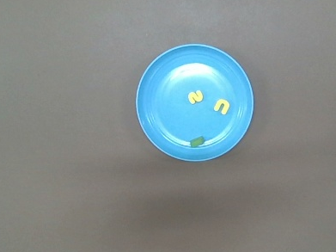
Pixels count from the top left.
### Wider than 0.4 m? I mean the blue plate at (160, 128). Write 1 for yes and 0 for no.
0

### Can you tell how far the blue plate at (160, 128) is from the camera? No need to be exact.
0.58 m.

